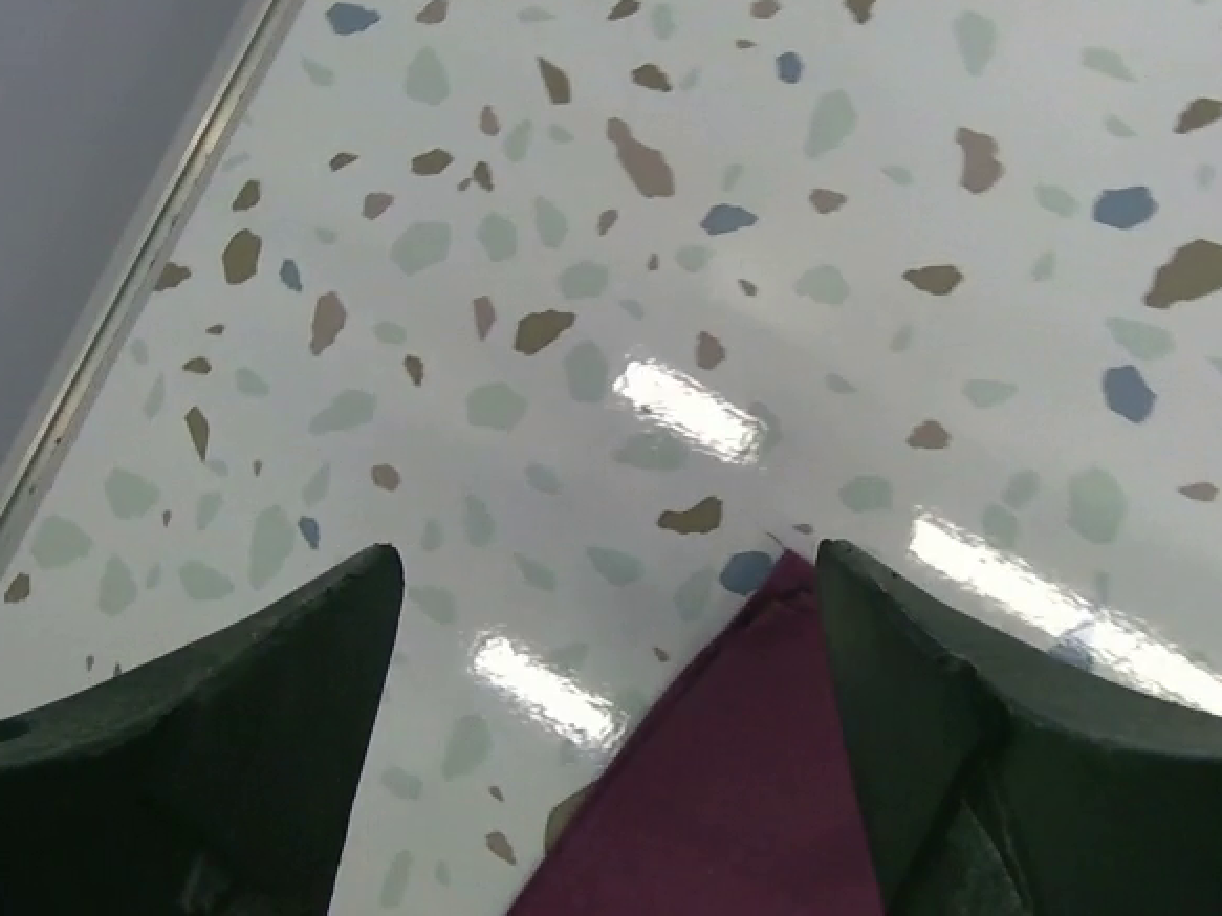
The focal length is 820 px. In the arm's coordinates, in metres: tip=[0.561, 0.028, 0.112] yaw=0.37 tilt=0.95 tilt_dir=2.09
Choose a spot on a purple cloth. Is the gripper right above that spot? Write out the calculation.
Purple cloth: at (722, 812)
Spot straight below the gripper: (687, 533)
Gap right in the image ≈ 0.010 m
Gap up in the image ≈ -0.078 m
Image right, in the arm's axes = (cos(yaw), sin(yaw)) = (cos(0.37), sin(0.37)) = (0.932, 0.362)
Image up, in the arm's axes = (-sin(yaw), cos(yaw)) = (-0.362, 0.932)
Move = gap right × image right + gap up × image up = 0.010 × (0.932, 0.362) + (-0.078) × (-0.362, 0.932) = (0.038, -0.069) m
Goal = tip + move = (0.561, 0.028) + (0.038, -0.069) = (0.599, -0.041) m
Length of the move = √(0.038² + (-0.069)²) = 0.079 m
Lined up (within 0.02 m)? 0.079 ≥ 0.02, so no
